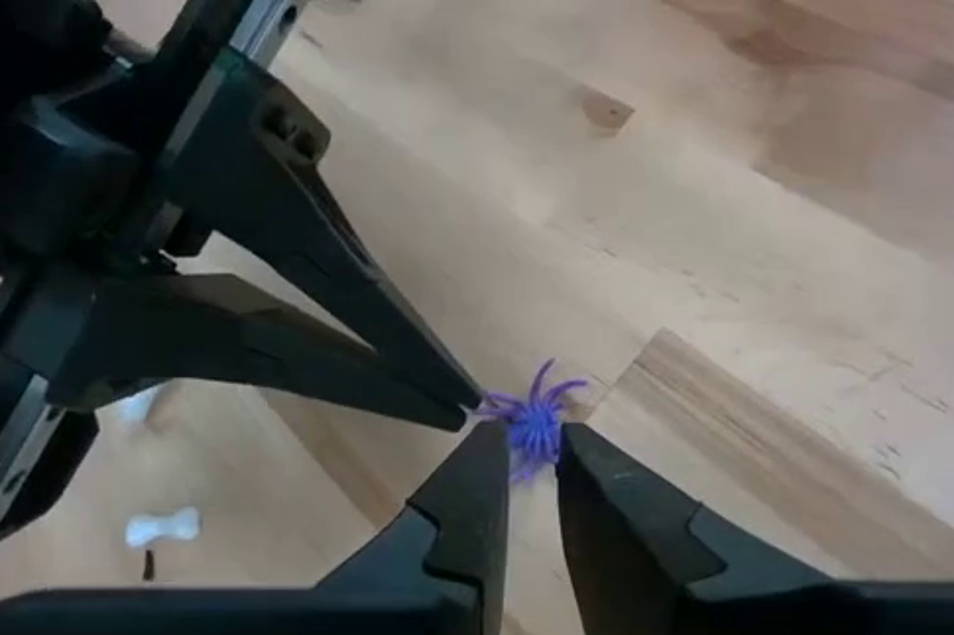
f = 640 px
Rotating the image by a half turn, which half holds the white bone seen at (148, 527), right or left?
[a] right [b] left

a

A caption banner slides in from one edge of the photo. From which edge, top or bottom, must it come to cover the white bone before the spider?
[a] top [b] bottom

b

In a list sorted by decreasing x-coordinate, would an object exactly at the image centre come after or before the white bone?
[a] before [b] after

a

